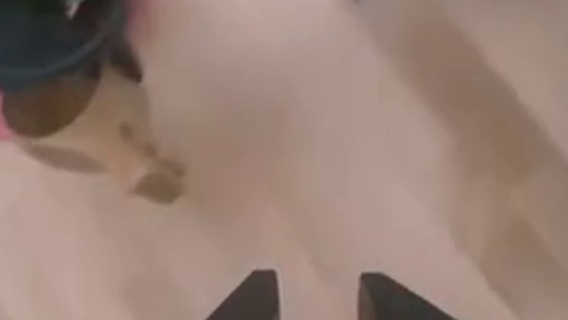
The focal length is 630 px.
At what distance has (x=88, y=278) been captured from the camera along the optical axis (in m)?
0.516

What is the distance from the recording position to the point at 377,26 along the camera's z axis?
0.510m

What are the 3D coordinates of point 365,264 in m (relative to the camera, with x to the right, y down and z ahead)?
(0.061, 0.078, 0.469)

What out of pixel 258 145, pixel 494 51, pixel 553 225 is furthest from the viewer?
pixel 258 145

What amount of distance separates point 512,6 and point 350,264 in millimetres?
216

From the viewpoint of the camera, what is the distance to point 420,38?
19.69 inches

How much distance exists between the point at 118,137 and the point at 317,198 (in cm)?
16.3

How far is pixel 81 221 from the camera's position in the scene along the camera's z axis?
530mm

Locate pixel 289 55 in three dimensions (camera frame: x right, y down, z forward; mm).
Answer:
(4, -83, 521)

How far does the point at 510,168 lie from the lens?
1.515ft

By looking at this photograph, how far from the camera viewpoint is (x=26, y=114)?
36.3cm

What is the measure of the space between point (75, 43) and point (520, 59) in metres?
0.222

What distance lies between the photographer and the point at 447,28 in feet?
1.631

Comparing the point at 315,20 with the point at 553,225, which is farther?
the point at 315,20

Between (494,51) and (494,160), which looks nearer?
(494,51)

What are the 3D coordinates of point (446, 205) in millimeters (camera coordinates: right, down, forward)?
(118, 34, 466)

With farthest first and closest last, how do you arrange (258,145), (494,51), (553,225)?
1. (258,145)
2. (553,225)
3. (494,51)

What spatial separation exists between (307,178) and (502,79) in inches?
7.77

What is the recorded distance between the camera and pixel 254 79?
1.717ft

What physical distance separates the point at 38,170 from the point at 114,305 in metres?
0.141

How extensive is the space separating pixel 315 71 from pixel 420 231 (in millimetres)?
151

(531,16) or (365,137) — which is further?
(365,137)

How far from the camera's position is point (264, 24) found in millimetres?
533
